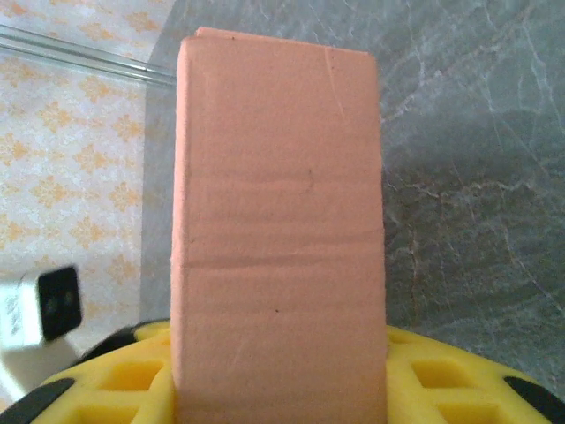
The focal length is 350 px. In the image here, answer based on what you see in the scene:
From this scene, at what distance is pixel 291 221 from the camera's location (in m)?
0.067

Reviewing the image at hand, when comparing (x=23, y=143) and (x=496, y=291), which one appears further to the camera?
(x=23, y=143)

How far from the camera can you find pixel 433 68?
14.3 cm

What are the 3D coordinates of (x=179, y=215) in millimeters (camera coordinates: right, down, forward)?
(-20, 1, 64)

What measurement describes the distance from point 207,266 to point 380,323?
0.036 metres

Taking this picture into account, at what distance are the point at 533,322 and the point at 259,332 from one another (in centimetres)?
9.5

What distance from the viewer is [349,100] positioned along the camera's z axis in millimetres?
70

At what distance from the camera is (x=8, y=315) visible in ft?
0.627

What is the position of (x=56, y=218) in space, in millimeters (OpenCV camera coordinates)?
(-419, 17, 623)

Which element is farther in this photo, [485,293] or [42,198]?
[42,198]

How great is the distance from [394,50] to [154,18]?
546 millimetres

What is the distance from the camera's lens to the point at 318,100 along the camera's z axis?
0.069m

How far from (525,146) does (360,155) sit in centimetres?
7.7

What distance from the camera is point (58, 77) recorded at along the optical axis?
2.116ft

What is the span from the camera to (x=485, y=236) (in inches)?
4.79

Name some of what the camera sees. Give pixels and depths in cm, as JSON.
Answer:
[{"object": "box", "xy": [278, 177], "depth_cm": 6.7}]

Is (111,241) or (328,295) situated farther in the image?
(111,241)

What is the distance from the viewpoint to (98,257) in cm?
65.4
